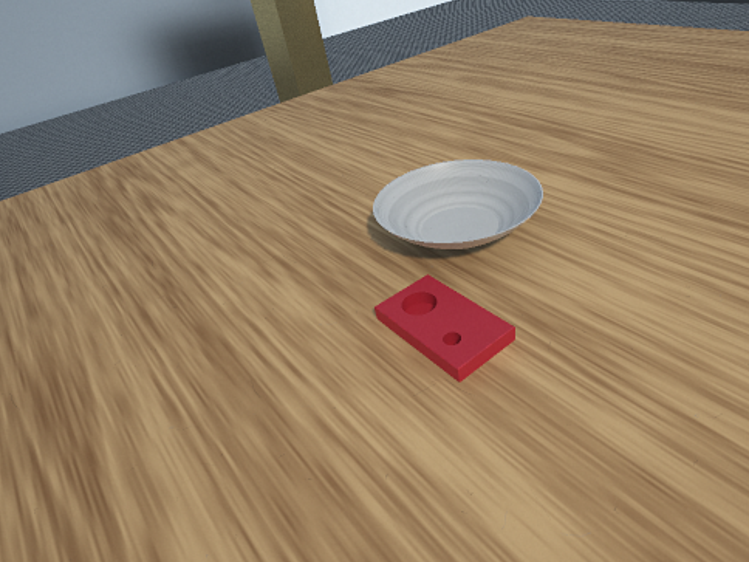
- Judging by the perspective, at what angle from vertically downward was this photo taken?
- 54°
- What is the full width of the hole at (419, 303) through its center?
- 20 mm
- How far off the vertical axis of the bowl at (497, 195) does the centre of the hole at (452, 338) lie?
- 117 mm
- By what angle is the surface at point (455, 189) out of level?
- 36°
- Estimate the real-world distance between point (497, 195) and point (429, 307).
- 117 mm
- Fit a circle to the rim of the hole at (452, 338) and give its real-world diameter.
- 10 mm
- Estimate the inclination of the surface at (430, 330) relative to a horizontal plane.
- 0°
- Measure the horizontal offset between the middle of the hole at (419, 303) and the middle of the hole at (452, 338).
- 35 mm
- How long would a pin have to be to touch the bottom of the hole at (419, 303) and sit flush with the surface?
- 8 mm
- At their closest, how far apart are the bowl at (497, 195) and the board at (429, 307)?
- 17 mm
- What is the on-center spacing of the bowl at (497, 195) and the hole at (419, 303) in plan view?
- 90 mm
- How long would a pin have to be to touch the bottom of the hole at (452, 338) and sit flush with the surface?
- 7 mm
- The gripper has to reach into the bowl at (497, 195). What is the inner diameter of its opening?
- 112 mm
